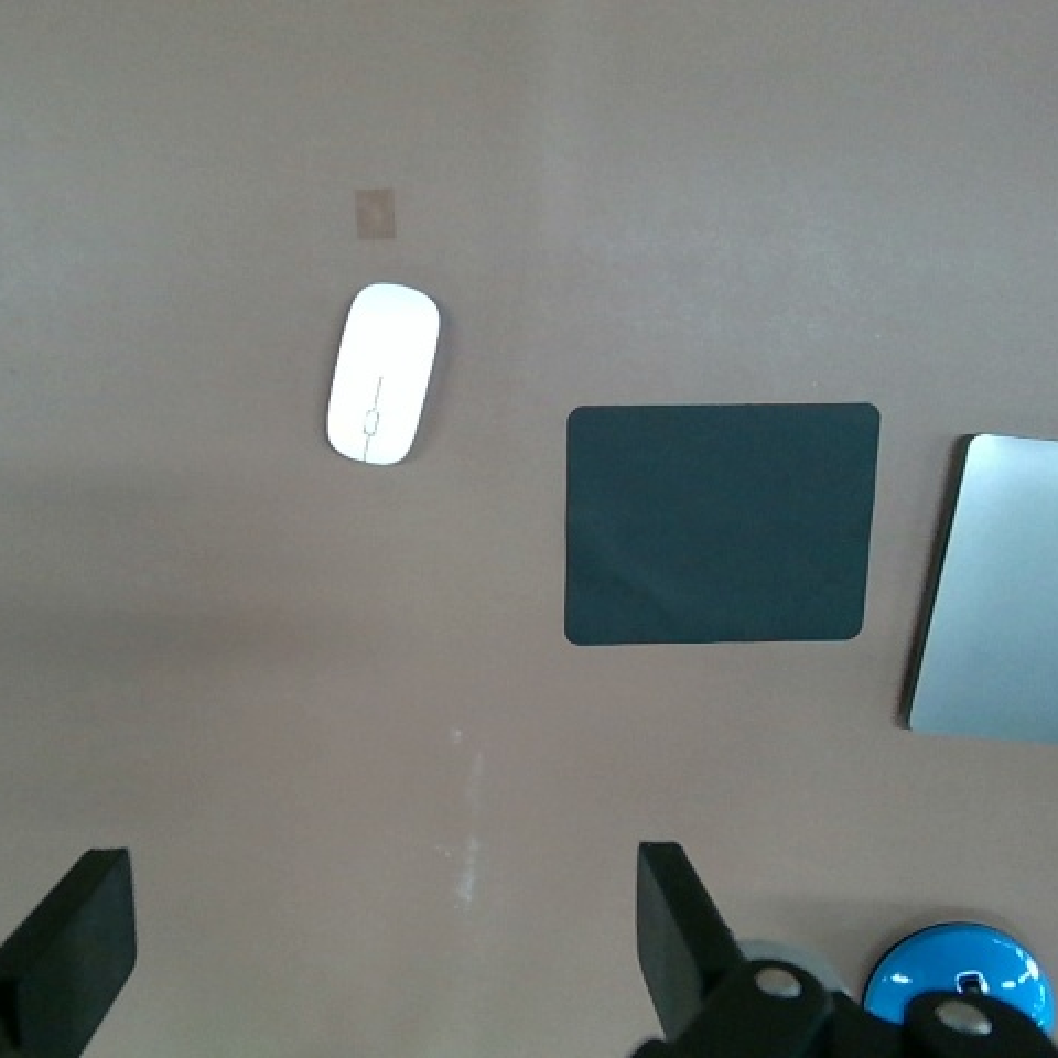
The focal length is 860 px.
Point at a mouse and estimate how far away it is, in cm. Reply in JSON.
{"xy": [395, 320], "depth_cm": 54.2}
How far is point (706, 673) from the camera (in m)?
0.594
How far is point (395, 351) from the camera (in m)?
0.545
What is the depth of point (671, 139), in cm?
52.7
